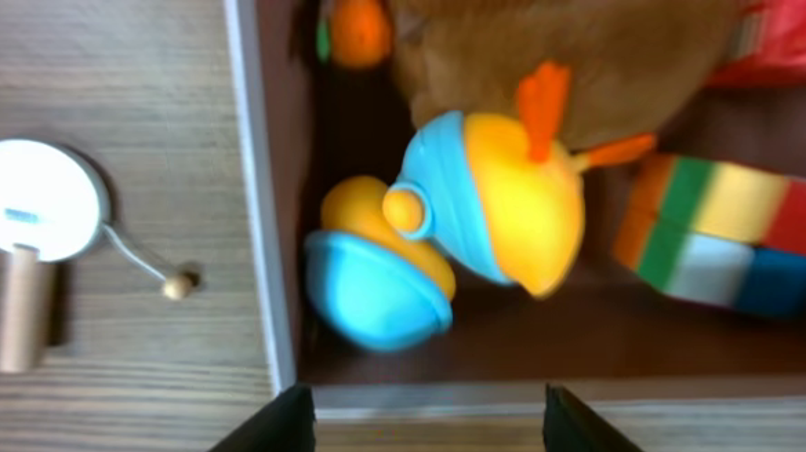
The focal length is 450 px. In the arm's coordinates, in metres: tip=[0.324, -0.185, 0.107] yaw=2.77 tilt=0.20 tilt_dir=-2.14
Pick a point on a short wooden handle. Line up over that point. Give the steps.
Short wooden handle: at (31, 274)
Where the gripper would land: (422, 314)
Offset right in the picture ≈ -0.165 m
Offset up in the picture ≈ -0.004 m
Picture right, in the arm's axes = (cos(yaw), sin(yaw)) = (cos(2.77), sin(2.77)) = (-0.932, 0.363)
Picture up, in the arm's axes = (-sin(yaw), cos(yaw)) = (-0.363, -0.932)
Move = offset right · picture right + offset up · picture up = -0.165 · (-0.932, 0.363) + (-0.004) · (-0.363, -0.932) = (0.155, -0.056) m
Target = tip + move = (0.324, -0.185) + (0.155, -0.056) = (0.479, -0.241) m
Distance to move = √(0.155² + (-0.056)²) = 0.165 m
Lined up before moving (within 0.02 m)? 0.165 ≥ 0.02, so no
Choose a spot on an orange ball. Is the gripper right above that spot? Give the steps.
Orange ball: at (370, 22)
Where the gripper would land: (422, 314)
Offset right in the picture ≈ -0.017 m
Offset up in the picture ≈ 0.091 m
Picture right, in the arm's axes = (cos(yaw), sin(yaw)) = (cos(2.77), sin(2.77)) = (-0.932, 0.363)
Picture up, in the arm's axes = (-sin(yaw), cos(yaw)) = (-0.363, -0.932)
Move = offset right · picture right + offset up · picture up = -0.017 · (-0.932, 0.363) + 0.091 · (-0.363, -0.932) = (-0.017, -0.091) m
Target = tip + move = (0.324, -0.185) + (-0.017, -0.091) = (0.307, -0.276) m
Distance to move = √((-0.017)² + (-0.091)²) = 0.093 m
Lined up (within 0.02 m)? 0.093 ≥ 0.02, so no
